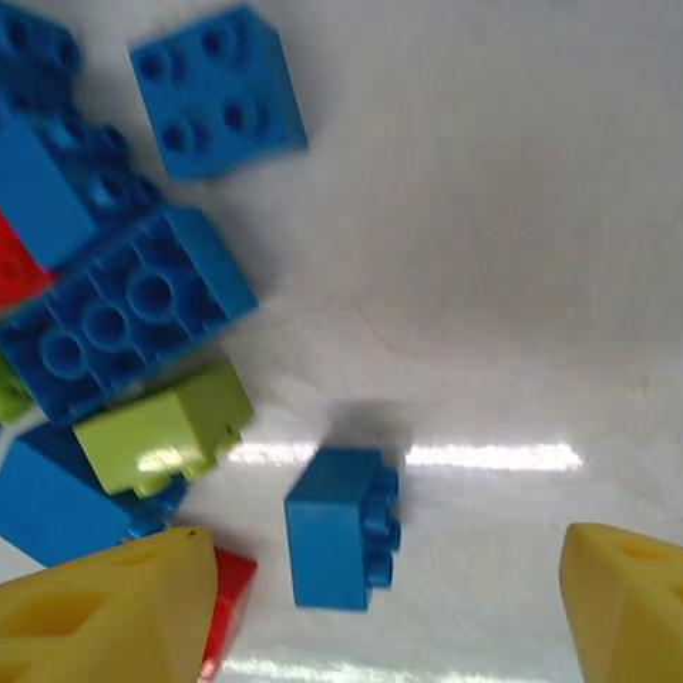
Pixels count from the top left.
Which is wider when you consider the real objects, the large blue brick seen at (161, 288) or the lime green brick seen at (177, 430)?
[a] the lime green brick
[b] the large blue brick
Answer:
[b]
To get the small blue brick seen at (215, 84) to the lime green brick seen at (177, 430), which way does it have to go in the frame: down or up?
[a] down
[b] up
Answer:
[a]
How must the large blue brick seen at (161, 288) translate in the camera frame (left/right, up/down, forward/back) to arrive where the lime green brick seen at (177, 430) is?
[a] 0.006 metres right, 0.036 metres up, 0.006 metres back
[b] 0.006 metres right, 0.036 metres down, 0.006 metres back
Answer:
[b]
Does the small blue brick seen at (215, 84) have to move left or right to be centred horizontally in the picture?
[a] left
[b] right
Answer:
[b]
